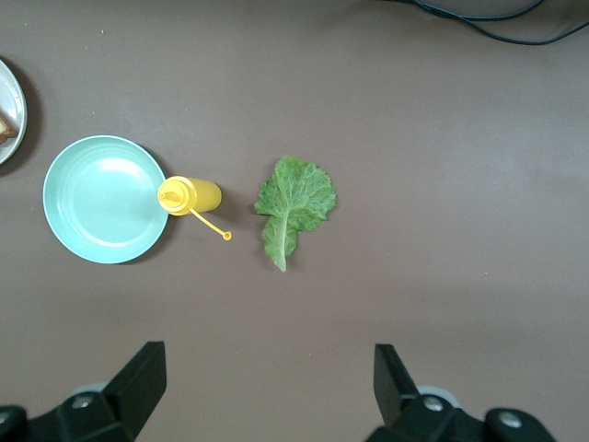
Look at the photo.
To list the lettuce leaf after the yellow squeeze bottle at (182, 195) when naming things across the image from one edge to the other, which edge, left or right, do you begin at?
Left

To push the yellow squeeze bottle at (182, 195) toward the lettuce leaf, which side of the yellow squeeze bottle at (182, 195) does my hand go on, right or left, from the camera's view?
Left

